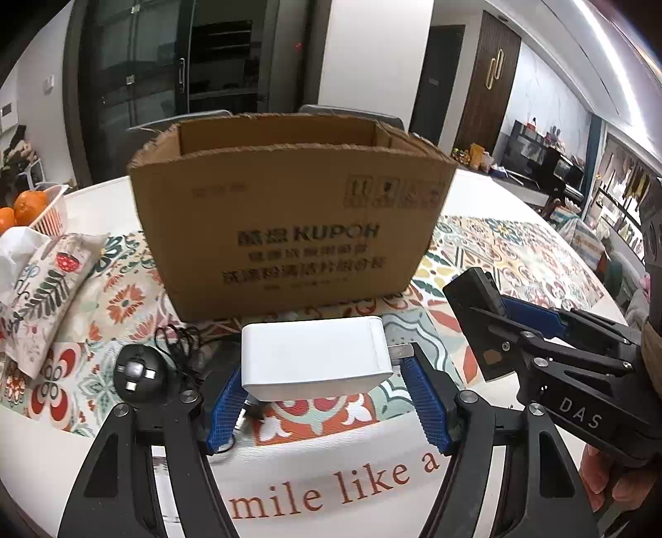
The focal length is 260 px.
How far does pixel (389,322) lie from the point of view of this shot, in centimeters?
24.0cm
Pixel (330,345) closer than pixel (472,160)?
yep
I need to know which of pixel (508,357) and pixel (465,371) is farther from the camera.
pixel (465,371)
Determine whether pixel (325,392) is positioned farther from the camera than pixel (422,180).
nope
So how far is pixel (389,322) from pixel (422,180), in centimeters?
13.6cm
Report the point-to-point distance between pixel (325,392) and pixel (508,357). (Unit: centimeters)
8.9cm
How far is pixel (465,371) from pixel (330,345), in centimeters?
18.9cm
